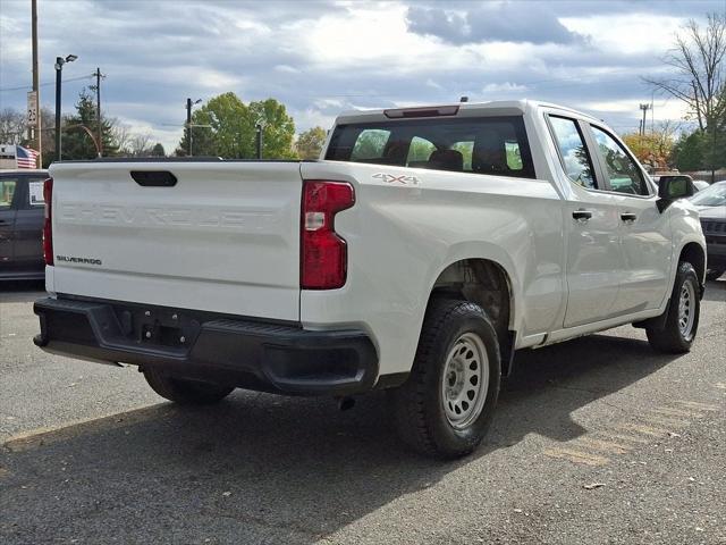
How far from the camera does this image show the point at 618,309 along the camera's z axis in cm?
603

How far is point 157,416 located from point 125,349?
128cm

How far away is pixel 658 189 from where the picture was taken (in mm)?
6559

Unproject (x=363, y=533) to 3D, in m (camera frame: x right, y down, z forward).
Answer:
(0.00, 1.12, 3.48)

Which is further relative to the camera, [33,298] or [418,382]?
[33,298]

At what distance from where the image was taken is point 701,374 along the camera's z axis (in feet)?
21.4

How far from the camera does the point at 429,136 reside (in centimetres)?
569

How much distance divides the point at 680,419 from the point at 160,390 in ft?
11.1

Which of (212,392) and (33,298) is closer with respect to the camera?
(212,392)

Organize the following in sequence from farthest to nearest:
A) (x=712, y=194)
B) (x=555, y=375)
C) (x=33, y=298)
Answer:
(x=712, y=194)
(x=33, y=298)
(x=555, y=375)

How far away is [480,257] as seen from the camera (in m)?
4.40

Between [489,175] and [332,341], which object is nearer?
[332,341]

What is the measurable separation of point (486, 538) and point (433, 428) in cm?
79

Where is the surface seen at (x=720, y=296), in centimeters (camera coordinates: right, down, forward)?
(501, 34, 1134)

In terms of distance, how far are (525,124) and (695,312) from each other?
319 centimetres

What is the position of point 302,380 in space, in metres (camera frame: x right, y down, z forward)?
(-0.27, 0.48, 3.57)

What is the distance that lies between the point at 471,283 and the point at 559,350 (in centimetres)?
305

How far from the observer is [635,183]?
252 inches

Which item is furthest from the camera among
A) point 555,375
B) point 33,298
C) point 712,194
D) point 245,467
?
point 712,194

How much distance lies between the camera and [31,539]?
11.1ft

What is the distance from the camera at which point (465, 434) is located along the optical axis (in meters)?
4.40

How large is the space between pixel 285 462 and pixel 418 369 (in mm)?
930

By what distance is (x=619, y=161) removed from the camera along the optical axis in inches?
248
